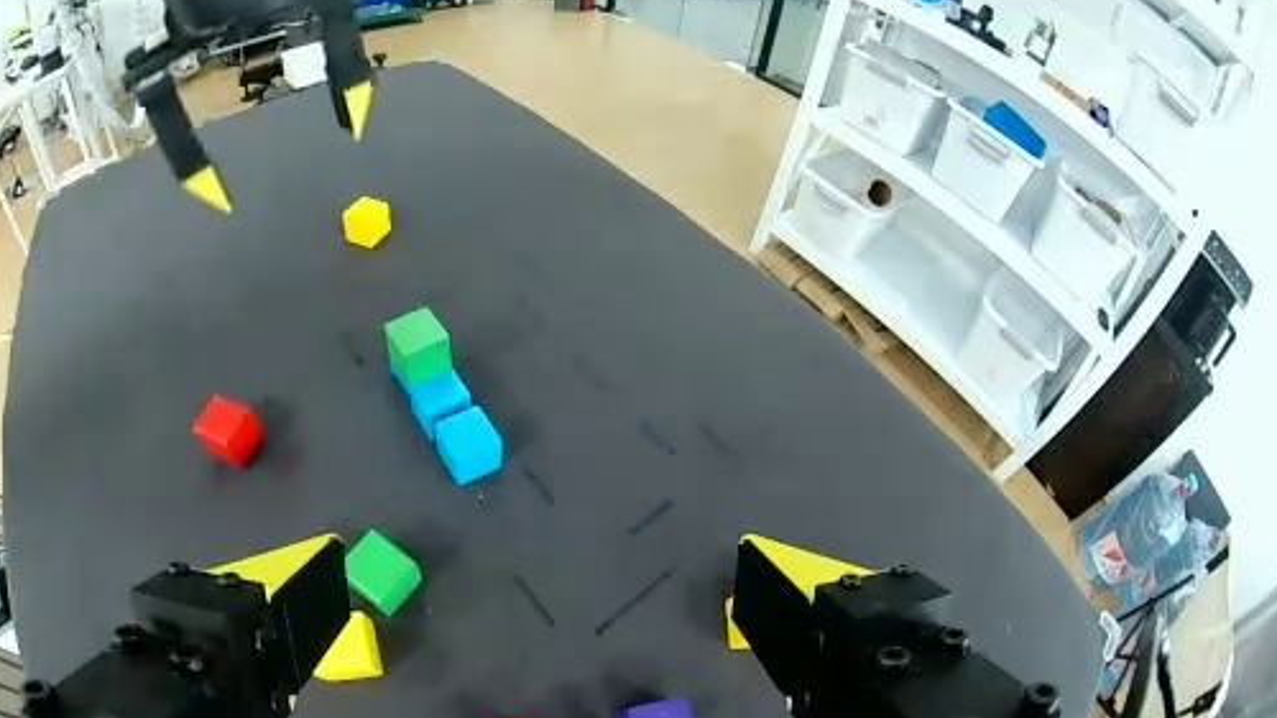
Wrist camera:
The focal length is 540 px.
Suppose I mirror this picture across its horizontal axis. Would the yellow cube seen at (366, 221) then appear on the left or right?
Left.
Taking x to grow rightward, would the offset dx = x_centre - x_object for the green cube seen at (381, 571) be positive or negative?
Positive.
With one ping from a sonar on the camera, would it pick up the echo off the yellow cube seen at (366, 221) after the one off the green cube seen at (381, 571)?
Yes.
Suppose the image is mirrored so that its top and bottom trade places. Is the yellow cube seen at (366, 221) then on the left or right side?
Left.
